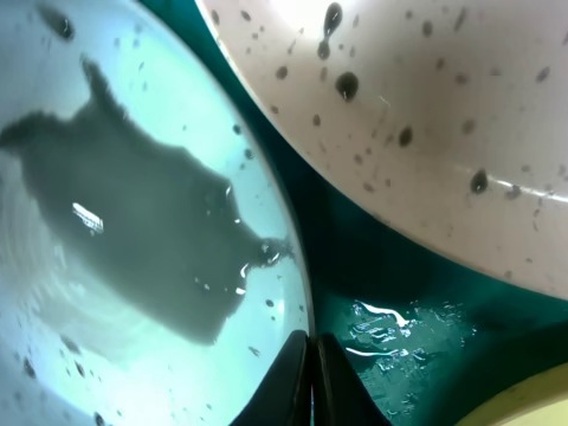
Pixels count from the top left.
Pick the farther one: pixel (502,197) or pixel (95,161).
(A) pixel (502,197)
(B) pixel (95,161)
(B) pixel (95,161)
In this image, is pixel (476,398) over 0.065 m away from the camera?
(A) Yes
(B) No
(A) Yes
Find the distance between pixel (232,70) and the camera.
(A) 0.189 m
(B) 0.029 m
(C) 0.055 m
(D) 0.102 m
(D) 0.102 m
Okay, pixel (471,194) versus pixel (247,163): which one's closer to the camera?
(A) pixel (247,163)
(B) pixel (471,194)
(B) pixel (471,194)
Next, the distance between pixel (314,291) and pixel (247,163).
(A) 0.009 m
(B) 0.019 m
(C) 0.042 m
(C) 0.042 m
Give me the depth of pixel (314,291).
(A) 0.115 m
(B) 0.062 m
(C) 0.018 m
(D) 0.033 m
(A) 0.115 m
